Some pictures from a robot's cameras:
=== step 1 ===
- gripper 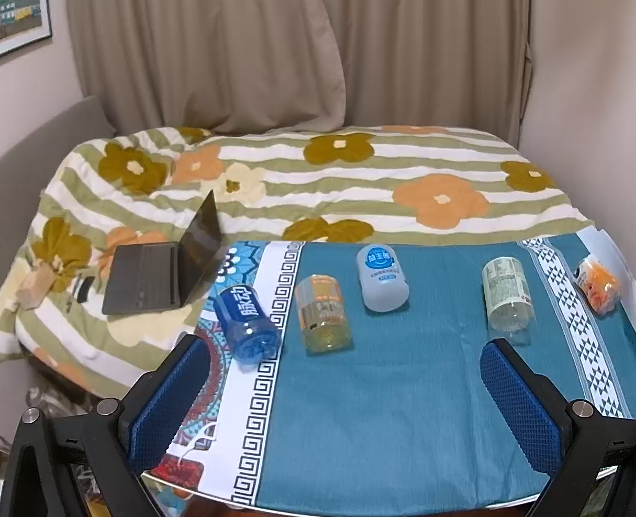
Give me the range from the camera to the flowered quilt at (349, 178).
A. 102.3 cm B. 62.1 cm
A. 102.3 cm
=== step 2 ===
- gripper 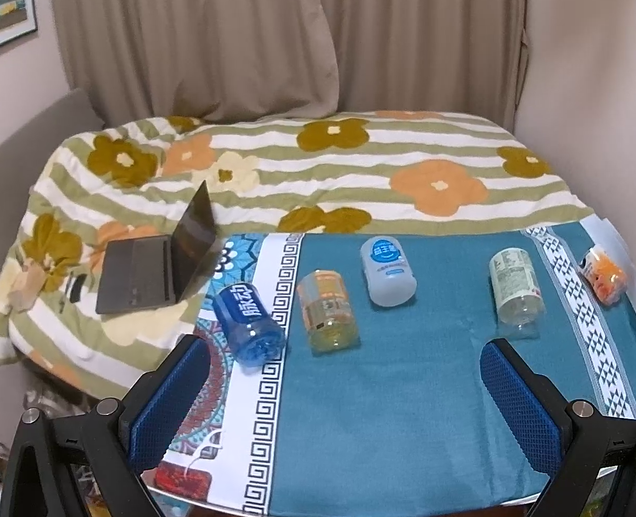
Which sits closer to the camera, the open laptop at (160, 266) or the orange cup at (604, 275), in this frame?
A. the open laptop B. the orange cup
B. the orange cup
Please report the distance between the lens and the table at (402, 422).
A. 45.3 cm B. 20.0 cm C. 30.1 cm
C. 30.1 cm
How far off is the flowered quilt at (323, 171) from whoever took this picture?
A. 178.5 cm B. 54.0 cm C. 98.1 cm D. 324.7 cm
C. 98.1 cm
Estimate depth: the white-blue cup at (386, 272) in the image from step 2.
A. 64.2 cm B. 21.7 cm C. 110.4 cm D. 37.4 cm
D. 37.4 cm
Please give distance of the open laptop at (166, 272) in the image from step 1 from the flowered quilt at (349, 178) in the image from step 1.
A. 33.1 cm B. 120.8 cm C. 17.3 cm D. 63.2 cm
D. 63.2 cm
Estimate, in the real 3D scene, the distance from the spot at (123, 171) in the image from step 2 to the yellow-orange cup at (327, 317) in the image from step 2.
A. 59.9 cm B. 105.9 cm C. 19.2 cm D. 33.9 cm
B. 105.9 cm
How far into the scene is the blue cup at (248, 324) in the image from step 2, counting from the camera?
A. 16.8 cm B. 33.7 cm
B. 33.7 cm
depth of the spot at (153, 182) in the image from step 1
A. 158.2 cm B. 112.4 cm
B. 112.4 cm
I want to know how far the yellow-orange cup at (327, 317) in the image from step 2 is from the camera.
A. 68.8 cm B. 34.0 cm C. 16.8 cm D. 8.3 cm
B. 34.0 cm
